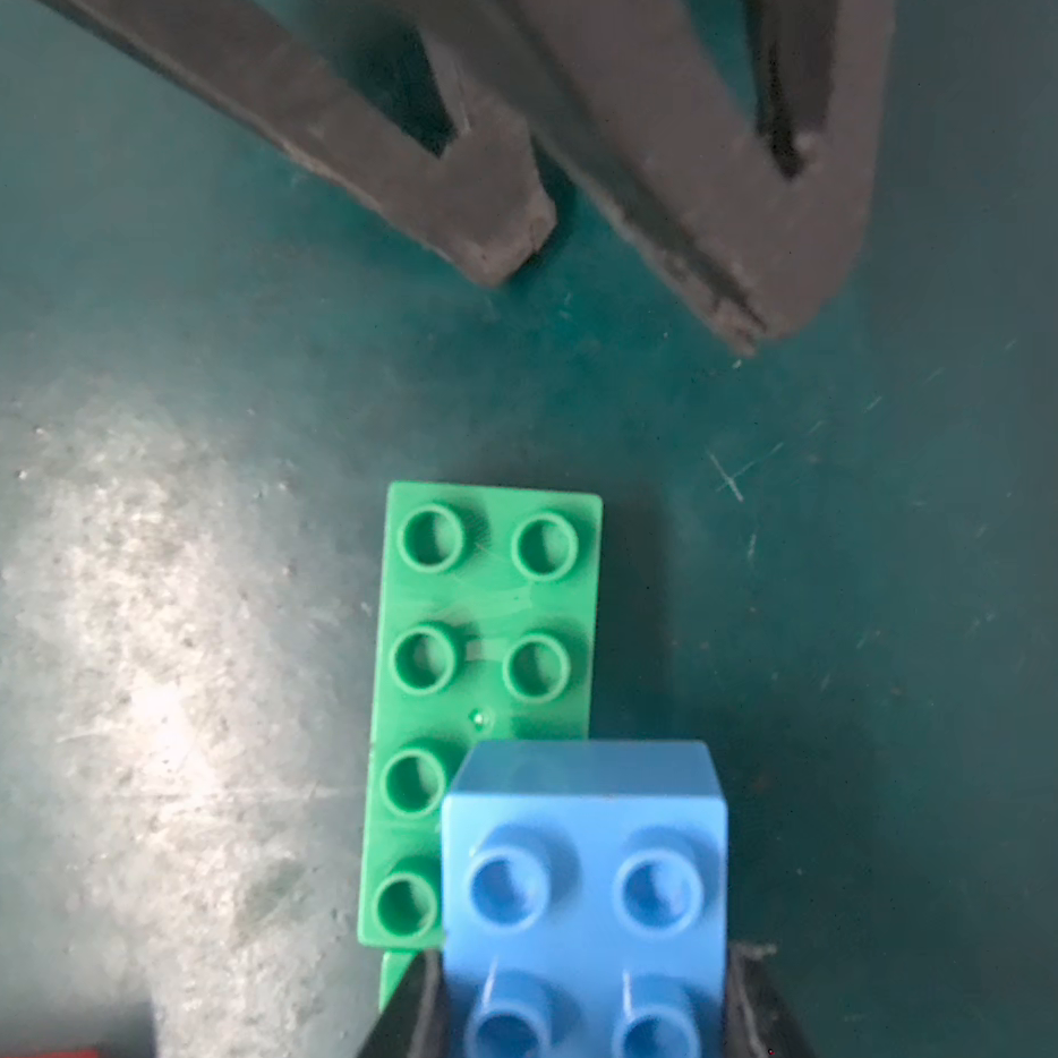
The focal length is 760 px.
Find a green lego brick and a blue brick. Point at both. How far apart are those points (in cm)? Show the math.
Green lego brick: pixel (489, 564), depth ≈ 11.0 cm
Blue brick: pixel (580, 828), depth ≈ 7.9 cm
Difference in the image plane ≈ 2.8 cm
Depth difference = 11.0 - 7.9 = 3.1 cm
Total distance = √(difference in the image plane² + depth difference²) = √(2.8² + 3.1²) = 4.2 cm
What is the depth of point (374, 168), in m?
0.102
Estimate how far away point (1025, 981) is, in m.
0.135
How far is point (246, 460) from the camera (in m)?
0.136
